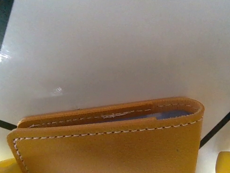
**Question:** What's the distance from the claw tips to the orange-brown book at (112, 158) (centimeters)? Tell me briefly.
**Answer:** The orange-brown book at (112, 158) lies roughly 2.2 cm from the fingertips.

